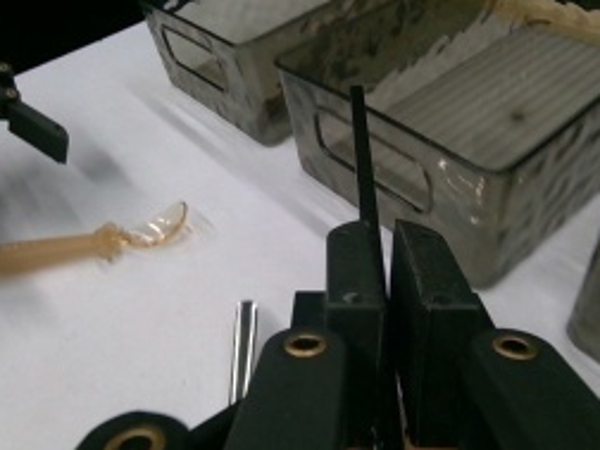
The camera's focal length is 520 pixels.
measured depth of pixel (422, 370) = 7.4 centimetres
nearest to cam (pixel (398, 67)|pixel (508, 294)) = Pixel (508, 294)
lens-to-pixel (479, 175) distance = 19.8 centimetres
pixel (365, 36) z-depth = 32.0 centimetres
